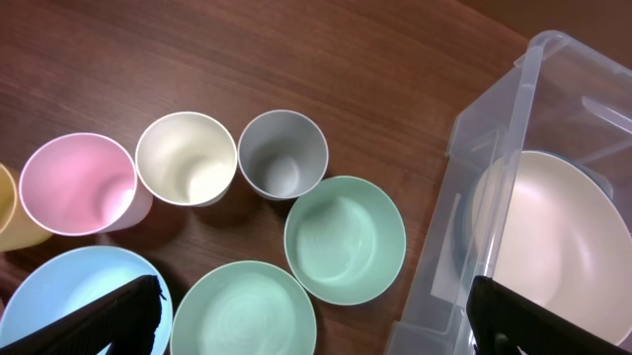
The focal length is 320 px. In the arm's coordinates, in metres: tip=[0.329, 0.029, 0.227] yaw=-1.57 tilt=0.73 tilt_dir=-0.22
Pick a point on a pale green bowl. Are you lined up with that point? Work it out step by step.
Pale green bowl: pixel (244, 316)
Spot straight below the gripper: (270, 270)
Offset right in the image: about -0.021 m
Offset up in the image: about -0.044 m
Image right, in the arm's axes = (cos(yaw), sin(yaw)) = (cos(-1.57), sin(-1.57)) = (0.001, -1.000)
Image up, in the arm's axes = (-sin(yaw), cos(yaw)) = (1.000, 0.001)
Move = offset right * image right + offset up * image up = -0.021 * (0.001, -1.000) + (-0.044) * (1.000, 0.001) = (-0.044, 0.021) m
Target = tip + move = (0.329, 0.029) + (-0.044, 0.021) = (0.285, 0.050) m
Distance to move = sqrt((-0.044)^2 + 0.021^2) = 0.049 m
Lined up (within 0.02 m)? 0.049 >= 0.02, so no
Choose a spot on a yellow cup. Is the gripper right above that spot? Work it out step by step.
Yellow cup: pixel (23, 235)
Spot straight below the gripper: (270, 270)
Offset right in the image: about -0.189 m
Offset up in the image: about 0.025 m
Image right, in the arm's axes = (cos(yaw), sin(yaw)) = (cos(-1.57), sin(-1.57)) = (0.001, -1.000)
Image up, in the arm's axes = (-sin(yaw), cos(yaw)) = (1.000, 0.001)
Move = offset right * image right + offset up * image up = -0.189 * (0.001, -1.000) + 0.025 * (1.000, 0.001) = (0.025, 0.189) m
Target = tip + move = (0.329, 0.029) + (0.025, 0.189) = (0.354, 0.218) m
Distance to move = sqrt(0.025^2 + 0.189^2) = 0.191 m
Lined up (within 0.02 m)? 0.191 >= 0.02, so no
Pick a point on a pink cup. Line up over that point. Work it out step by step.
Pink cup: pixel (86, 197)
Spot straight below the gripper: (270, 270)
Offset right in the image: about -0.169 m
Offset up in the image: about 0.063 m
Image right, in the arm's axes = (cos(yaw), sin(yaw)) = (cos(-1.57), sin(-1.57)) = (0.001, -1.000)
Image up, in the arm's axes = (-sin(yaw), cos(yaw)) = (1.000, 0.001)
Move = offset right * image right + offset up * image up = -0.169 * (0.001, -1.000) + 0.063 * (1.000, 0.001) = (0.063, 0.169) m
Target = tip + move = (0.329, 0.029) + (0.063, 0.169) = (0.392, 0.198) m
Distance to move = sqrt(0.063^2 + 0.169^2) = 0.180 m
Lined up before moving (within 0.02 m)? 0.180 >= 0.02, so no
